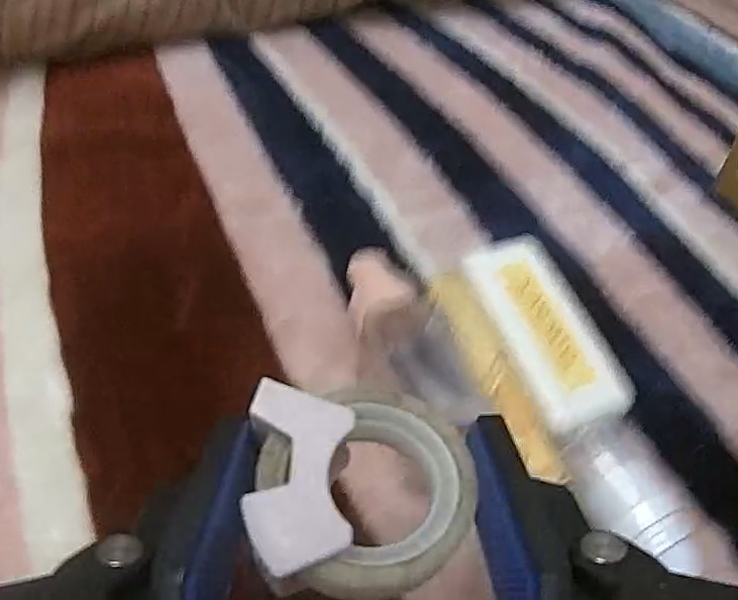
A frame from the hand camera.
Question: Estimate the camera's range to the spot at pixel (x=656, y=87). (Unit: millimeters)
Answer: 385 millimetres.

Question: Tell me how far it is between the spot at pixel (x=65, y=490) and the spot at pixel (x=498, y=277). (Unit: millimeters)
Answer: 169 millimetres.

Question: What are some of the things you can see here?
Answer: Tape roll, gripper jaws, white box-shaped item with a yellow label, clear plastic item, striped fabric

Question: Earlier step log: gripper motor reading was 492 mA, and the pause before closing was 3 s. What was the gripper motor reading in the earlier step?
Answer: 492 mA

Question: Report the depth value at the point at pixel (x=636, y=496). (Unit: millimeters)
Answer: 168 millimetres.

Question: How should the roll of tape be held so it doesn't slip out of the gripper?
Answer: Gently but firmly by its outer sides

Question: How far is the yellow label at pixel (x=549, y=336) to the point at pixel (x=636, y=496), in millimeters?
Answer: 67 millimetres.

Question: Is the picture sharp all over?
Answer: No, parts of it are blurry

